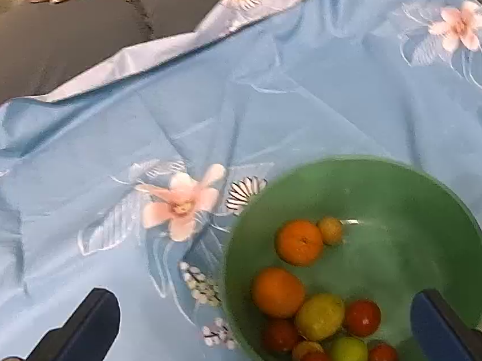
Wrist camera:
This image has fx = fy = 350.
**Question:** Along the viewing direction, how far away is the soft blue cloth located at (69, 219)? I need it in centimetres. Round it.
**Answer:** 38 centimetres

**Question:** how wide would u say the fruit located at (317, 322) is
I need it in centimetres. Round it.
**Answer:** 4 centimetres

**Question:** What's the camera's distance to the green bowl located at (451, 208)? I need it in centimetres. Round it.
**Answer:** 26 centimetres

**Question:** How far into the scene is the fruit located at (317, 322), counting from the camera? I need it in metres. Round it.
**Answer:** 0.26 metres

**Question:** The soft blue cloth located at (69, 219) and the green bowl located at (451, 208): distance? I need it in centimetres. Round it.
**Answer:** 41 centimetres

